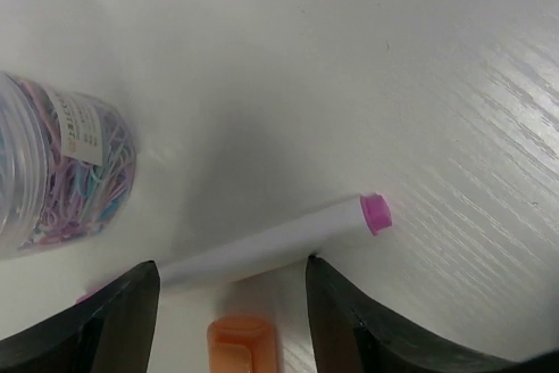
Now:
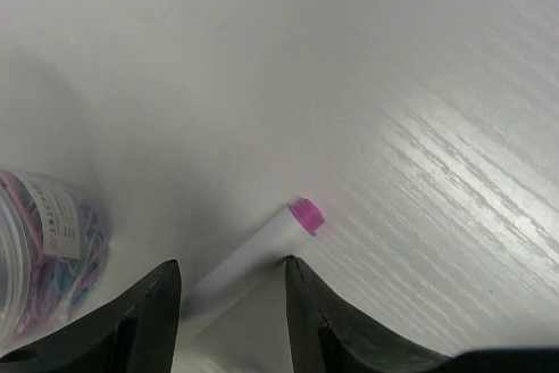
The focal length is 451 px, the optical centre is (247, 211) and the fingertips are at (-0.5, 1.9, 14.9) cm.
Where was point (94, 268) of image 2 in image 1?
[122, 180]
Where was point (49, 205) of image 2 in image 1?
[69, 112]
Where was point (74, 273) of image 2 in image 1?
[98, 179]
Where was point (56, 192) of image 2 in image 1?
[79, 102]
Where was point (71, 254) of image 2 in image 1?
[92, 160]
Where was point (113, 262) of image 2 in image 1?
[142, 177]
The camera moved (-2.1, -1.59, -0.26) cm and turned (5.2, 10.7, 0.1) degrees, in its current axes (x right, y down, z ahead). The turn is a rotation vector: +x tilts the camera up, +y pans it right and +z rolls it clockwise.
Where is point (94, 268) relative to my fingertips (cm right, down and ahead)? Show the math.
Match in image 1: (122, 180)
Lens distortion: small
With the camera's turn undone = (122, 180) rotated by (-5.2, -10.7, -0.1) degrees = (25, 221)
Shift in x = 25 - 94 = -69 px
Pixels from centre = 25 - 247 = -222 px
Depth = (focal length * move right - pixels from centre * move ahead) / shift = (451 * (-2.1) - (-222) * (-0.26)) / (-69) = (-947.1 - 57.72) / (-69) = -1004.82 / (-69) = 14.6 cm
Right of the camera = (x - centre x) * depth / focal length = (94 - 247) * 14.6 / 451 = -5.0 cm
Down from the camera = (y - centre y) * depth / focal length = (268 - 211) * 14.6 / 451 = 1.8 cm
From the fingertips = (right, down, depth) - fingertips = (-5.0, 1.8, 14.6) - (-0.5, 1.9, 14.9) = (-4.5, -0.1, -0.3) cm
If I closed now, would that point be between the fingertips? maybe
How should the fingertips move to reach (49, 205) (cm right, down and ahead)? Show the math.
Match in image 1: (69, 112)
Lens distortion: small
With the camera's turn undone = (69, 112) rotated by (-5.2, -10.7, -0.1) degrees = (-34, 147)
Shift in x = -34 - 49 = -83 px
Pixels from centre = -34 - 247 = -281 px
Depth = (focal length * move right - pixels from centre * move ahead) / shift = (451 * (-2.1) - (-281) * (-0.26)) / (-83) = (-947.1 - 73.06) / (-83) = -1020.16 / (-83) = 12.3 cm
Right of the camera = (x - centre x) * depth / focal length = (49 - 247) * 12.3 / 451 = -5.4 cm
Down from the camera = (y - centre y) * depth / focal length = (205 - 211) * 12.3 / 451 = -0.2 cm
From the fingertips = (right, down, depth) - fingertips = (-5.4, -0.2, 12.3) - (-0.5, 1.9, 14.9) = (-4.9, -2.1, -2.6) cm
If I closed now, would that point be between the fingertips? no
